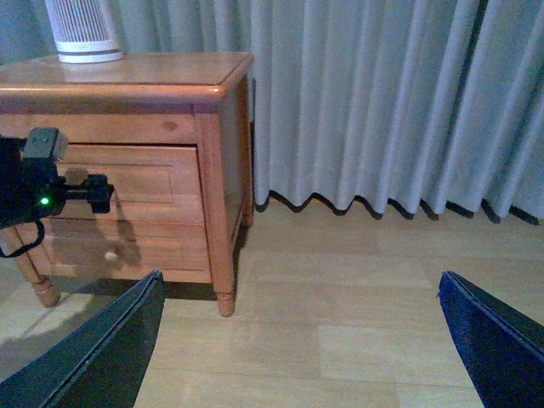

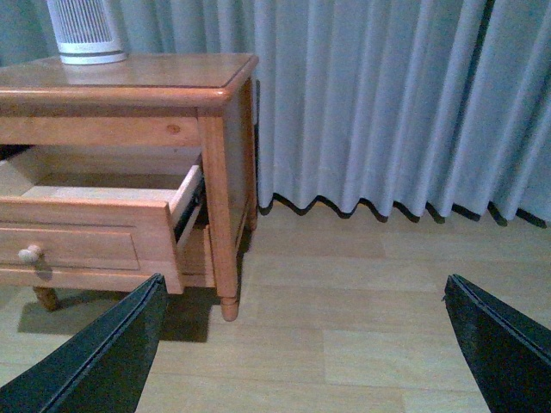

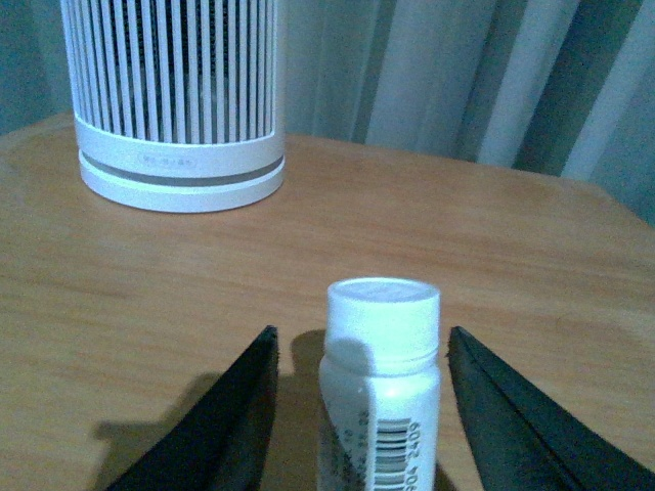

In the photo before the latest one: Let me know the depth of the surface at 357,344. 715 millimetres
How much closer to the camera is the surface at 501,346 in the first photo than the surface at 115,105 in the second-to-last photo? 406 millimetres
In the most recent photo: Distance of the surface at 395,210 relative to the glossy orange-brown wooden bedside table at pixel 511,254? 76 millimetres
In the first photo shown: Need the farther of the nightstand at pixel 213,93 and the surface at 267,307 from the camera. the surface at 267,307
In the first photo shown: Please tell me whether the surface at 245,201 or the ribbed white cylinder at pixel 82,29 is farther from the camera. the surface at 245,201
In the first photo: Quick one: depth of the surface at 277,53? 899 millimetres
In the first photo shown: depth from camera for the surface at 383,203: 1095 millimetres
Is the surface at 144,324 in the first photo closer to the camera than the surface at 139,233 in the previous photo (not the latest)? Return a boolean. true
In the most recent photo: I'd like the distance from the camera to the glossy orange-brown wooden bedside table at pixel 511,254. 239 millimetres
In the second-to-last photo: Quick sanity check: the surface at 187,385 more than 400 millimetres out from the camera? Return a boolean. true
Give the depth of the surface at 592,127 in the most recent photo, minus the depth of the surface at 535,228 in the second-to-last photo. -683 millimetres
